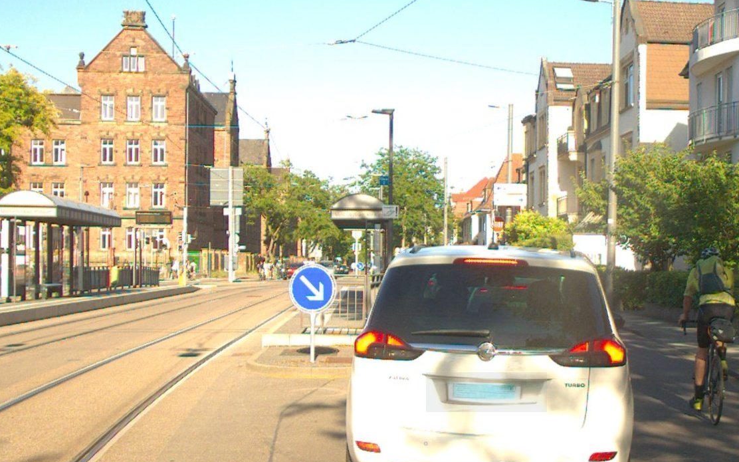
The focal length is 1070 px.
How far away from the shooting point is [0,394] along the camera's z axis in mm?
12613

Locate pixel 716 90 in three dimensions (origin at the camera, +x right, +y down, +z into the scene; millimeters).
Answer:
(12401, -4807, 37735)

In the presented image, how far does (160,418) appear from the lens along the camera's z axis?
35.1 feet

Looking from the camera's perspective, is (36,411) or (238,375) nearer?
(36,411)

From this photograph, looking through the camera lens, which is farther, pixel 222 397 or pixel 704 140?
pixel 704 140

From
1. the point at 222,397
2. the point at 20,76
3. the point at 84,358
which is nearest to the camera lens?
the point at 222,397

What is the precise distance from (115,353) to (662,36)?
3789 cm

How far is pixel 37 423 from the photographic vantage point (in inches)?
406

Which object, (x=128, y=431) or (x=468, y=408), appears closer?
(x=468, y=408)

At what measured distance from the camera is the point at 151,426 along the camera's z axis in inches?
399

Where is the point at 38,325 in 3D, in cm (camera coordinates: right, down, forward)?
(-795, 217, 2636)

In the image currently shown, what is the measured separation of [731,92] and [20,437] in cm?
3099

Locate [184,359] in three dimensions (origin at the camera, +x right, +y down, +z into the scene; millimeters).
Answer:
(-2881, 1924, 16925)

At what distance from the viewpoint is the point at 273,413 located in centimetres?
1095

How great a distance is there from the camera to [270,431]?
9.67 m

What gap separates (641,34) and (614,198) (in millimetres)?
17777

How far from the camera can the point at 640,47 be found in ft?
162

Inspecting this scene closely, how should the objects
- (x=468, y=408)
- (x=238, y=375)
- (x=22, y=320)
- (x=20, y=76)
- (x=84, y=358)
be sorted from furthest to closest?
(x=20, y=76) → (x=22, y=320) → (x=84, y=358) → (x=238, y=375) → (x=468, y=408)

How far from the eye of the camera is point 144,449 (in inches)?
354

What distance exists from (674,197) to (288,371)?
59.5ft

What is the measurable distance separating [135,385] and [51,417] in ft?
8.86

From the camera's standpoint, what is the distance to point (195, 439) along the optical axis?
30.6ft

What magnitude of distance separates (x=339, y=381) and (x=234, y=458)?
5.27m
